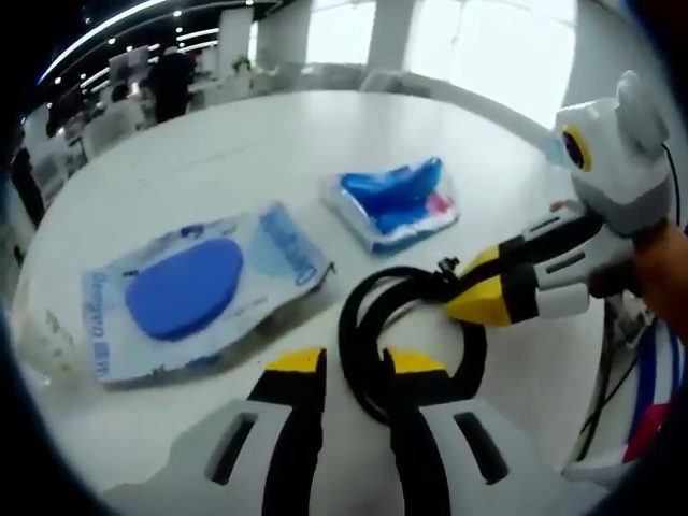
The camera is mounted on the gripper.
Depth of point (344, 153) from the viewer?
Roughly 12.9in

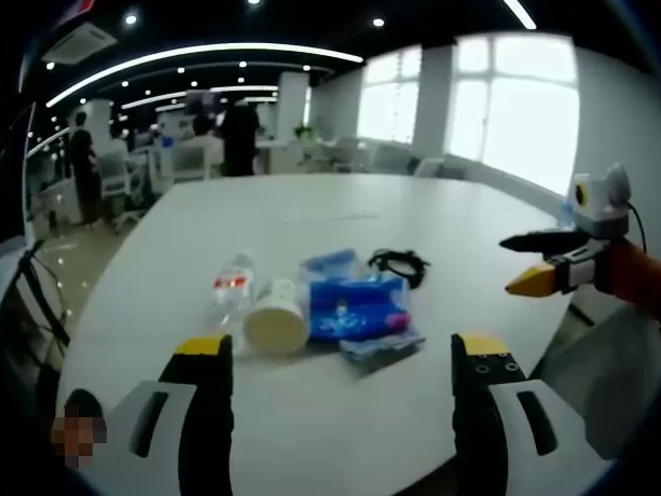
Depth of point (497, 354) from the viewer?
Roughly 2.9in

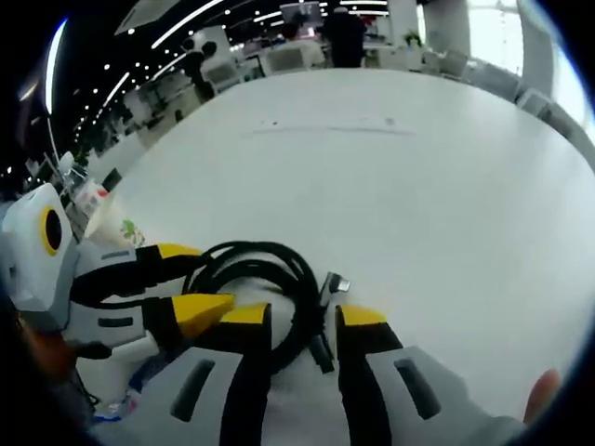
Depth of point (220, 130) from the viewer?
Roughly 14.8in

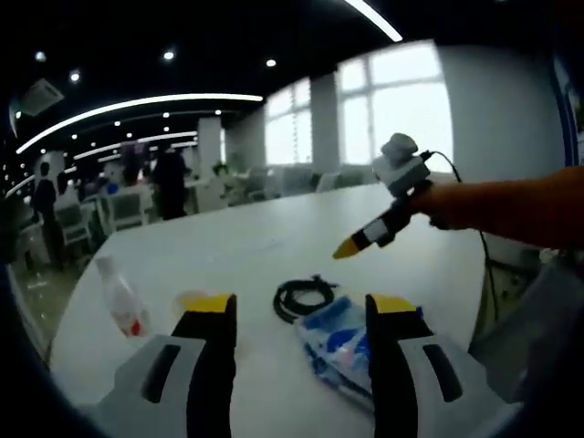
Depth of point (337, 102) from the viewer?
Roughly 107.4in

